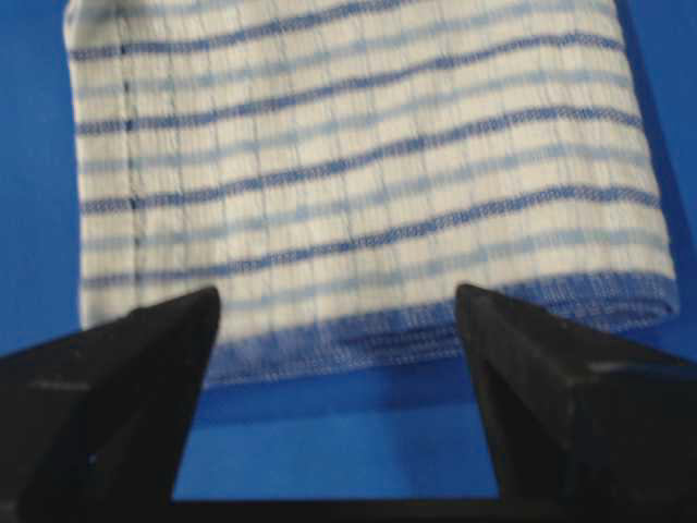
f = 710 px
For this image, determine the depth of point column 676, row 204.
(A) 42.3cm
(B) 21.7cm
(B)

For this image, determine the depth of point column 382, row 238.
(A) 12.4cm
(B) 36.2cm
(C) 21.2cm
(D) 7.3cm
(C)

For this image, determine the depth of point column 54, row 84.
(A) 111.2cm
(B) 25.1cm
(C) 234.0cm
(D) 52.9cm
(B)

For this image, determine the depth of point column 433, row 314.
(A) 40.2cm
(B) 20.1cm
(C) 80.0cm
(B)

